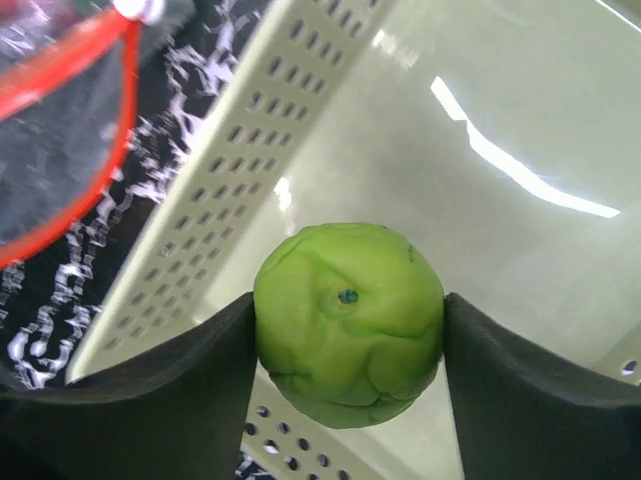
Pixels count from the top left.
In this image, the depth of the point at (x=559, y=324) is roughly 21 cm.
In this image, the depth of the point at (x=558, y=28) is roughly 19 cm.
In this image, the depth of the point at (x=416, y=407) is roughly 25 cm.
In this image, the depth of the point at (x=26, y=112) is roughly 29 cm.
In this image, the depth of the point at (x=485, y=149) is roughly 21 cm.
In this image, the depth of the point at (x=50, y=85) is roughly 16 cm.
